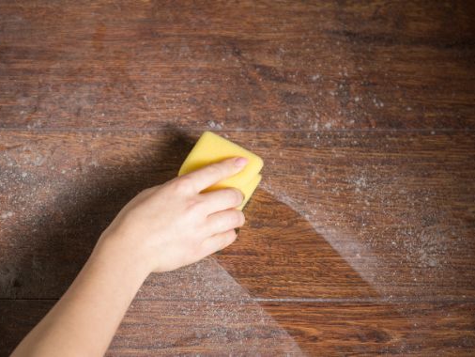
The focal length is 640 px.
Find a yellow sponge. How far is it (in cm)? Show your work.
Pixel: (222, 152)
Edges: (193, 147), (259, 182)
Size in pixels = sqrt((259 - 193)^2 + (182 - 147)^2) = 75 px
True size ≈ 7.2 cm
Distance from the camera = focal length * true size / size in pixels = 640 * 7.2 / 75 = 61.4 cm
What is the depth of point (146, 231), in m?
0.56
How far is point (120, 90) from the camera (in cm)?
70.4
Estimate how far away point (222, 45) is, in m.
0.72
